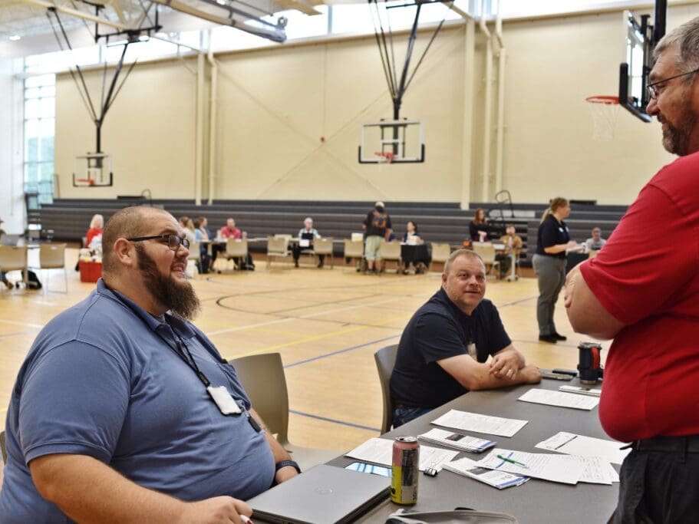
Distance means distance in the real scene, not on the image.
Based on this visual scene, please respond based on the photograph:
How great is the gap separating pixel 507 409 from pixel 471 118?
16.7m

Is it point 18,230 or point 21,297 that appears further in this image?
point 18,230

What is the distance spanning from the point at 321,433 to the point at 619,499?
10.6 ft

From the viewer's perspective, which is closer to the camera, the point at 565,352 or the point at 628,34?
the point at 565,352

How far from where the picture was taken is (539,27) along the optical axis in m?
18.2

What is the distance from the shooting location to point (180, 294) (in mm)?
2189

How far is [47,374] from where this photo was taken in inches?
65.4

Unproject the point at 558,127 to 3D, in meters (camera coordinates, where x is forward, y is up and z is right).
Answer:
(18.04, 3.45, 5.36)

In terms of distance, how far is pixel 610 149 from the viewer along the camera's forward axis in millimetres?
17389

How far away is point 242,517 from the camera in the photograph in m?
1.64

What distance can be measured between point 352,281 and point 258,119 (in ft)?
30.6

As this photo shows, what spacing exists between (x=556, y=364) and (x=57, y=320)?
18.8 feet

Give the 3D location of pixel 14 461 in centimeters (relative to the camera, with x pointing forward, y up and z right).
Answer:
(183, -52, -88)

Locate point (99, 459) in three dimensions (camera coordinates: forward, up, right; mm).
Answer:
(1677, -474, -601)

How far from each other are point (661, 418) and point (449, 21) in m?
19.0

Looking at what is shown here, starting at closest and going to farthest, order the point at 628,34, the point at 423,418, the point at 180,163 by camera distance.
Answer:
the point at 423,418
the point at 628,34
the point at 180,163

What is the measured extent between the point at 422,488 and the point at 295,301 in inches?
380

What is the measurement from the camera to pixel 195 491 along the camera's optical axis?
1.89 m

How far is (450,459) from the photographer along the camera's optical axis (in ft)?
6.96

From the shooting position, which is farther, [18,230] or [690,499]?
[18,230]

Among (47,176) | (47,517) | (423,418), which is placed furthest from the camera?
(47,176)

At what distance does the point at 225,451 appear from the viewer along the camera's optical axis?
6.56 ft

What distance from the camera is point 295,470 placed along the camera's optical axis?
2307 millimetres
